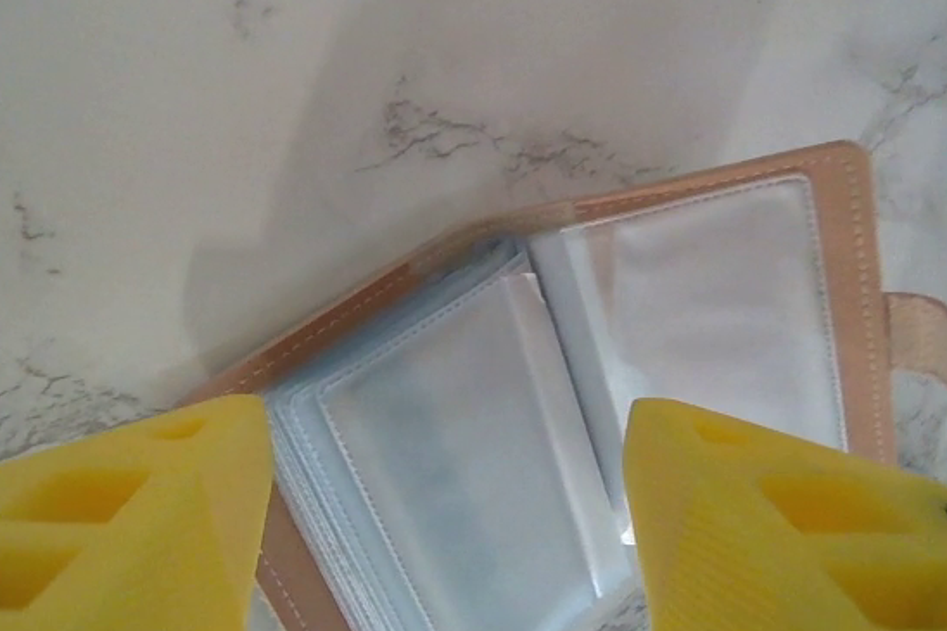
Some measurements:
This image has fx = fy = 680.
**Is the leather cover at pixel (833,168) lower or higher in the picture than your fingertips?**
higher

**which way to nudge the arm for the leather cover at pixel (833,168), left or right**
right

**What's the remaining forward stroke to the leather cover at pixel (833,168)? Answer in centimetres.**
approximately 5 cm

